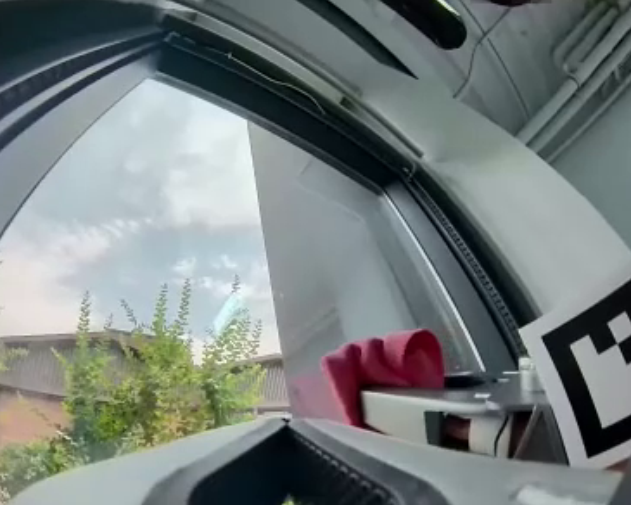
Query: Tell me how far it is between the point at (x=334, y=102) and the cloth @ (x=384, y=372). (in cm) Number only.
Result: 56.7
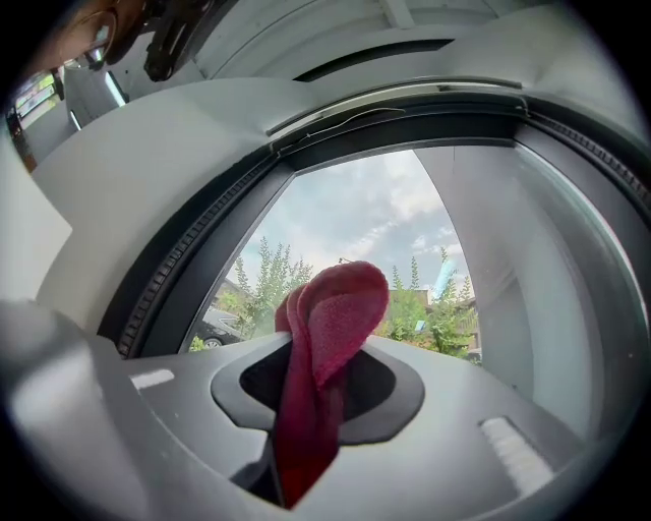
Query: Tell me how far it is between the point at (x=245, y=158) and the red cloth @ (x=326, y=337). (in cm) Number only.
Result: 43.8
